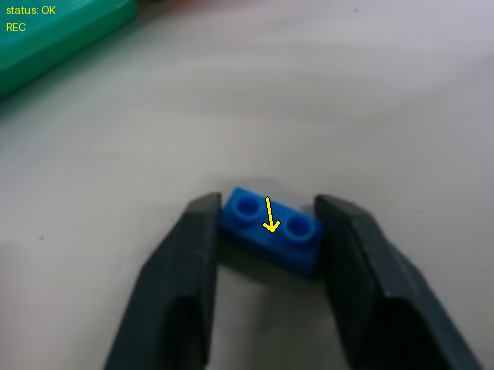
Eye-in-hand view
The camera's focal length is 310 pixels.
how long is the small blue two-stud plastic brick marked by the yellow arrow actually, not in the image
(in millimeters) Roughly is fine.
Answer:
I make the small blue two-stud plastic brick marked by the yellow arrow about 34 millimetres.
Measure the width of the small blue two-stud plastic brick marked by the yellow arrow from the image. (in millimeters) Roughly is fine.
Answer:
About 19 millimetres across.
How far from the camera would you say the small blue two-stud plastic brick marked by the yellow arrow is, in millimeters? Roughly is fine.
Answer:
Estimated at 95 millimetres.
